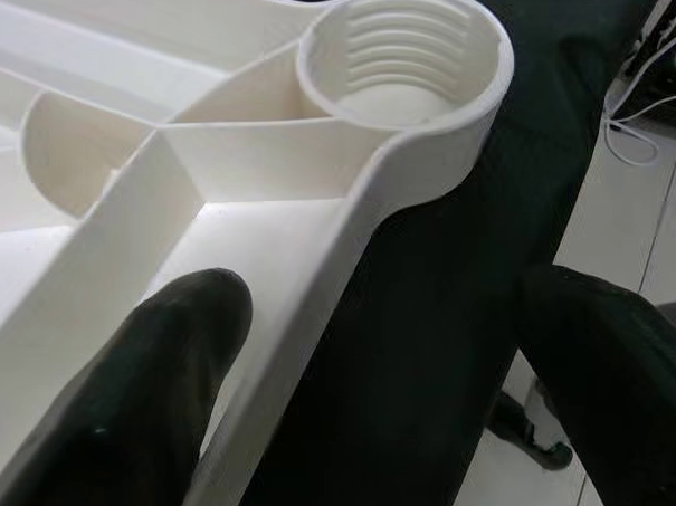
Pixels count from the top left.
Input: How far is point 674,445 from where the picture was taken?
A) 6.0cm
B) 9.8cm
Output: A
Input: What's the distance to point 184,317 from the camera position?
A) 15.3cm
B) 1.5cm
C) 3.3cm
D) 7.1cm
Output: D
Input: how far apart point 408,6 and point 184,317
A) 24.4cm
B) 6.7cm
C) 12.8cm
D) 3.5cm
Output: C
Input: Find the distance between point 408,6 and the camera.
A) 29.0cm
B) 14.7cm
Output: B
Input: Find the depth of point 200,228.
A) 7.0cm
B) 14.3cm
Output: B
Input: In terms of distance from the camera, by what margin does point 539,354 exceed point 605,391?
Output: 2.0cm
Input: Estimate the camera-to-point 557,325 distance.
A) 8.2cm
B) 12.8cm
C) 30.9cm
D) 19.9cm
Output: A
